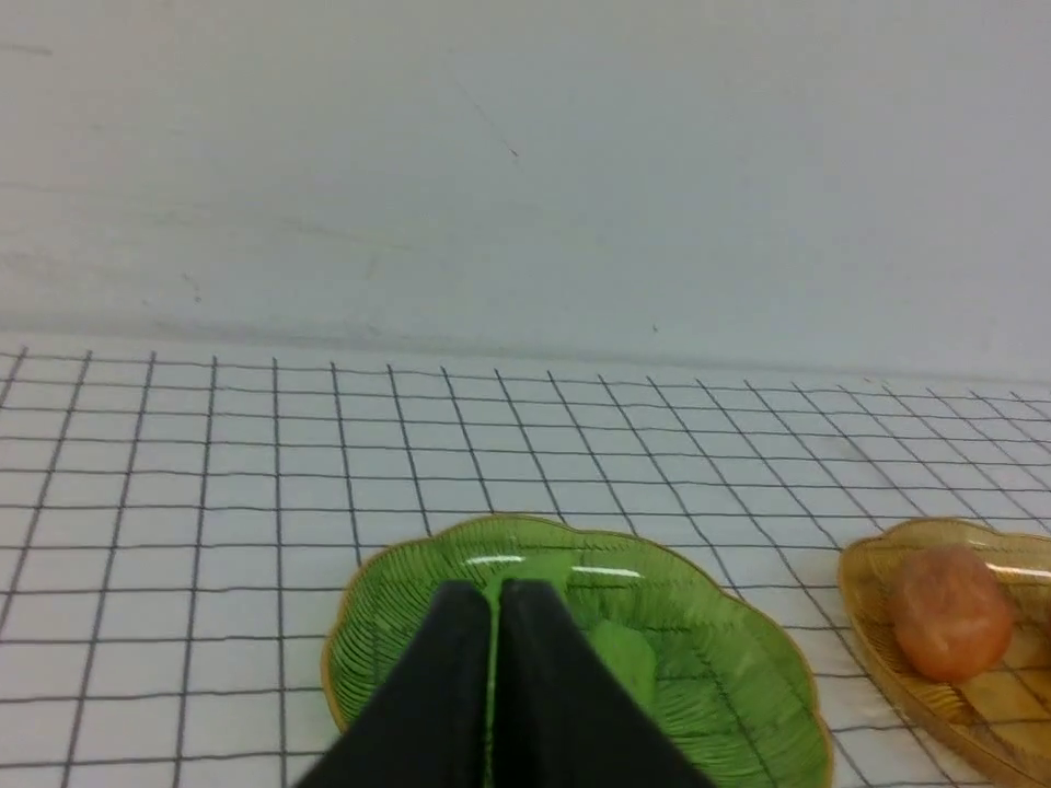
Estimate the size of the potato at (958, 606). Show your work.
Physical size: about 6.8 cm
Edges: (897, 638), (999, 586)
Size in pixels = sqrt((999 - 897)^2 + (638 - 586)^2) = 114 px
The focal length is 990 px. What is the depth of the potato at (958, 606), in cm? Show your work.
Depth = focal length * physical size / size in pixels = 990 * 6.8 / 114 = 59.1 cm
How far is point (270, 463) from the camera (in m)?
0.689
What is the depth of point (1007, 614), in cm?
57.6
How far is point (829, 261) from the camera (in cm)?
91.0
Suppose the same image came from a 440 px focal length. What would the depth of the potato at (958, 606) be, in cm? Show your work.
Depth = focal length * physical size / size in pixels = 440 * 6.8 / 114 = 26.2 cm
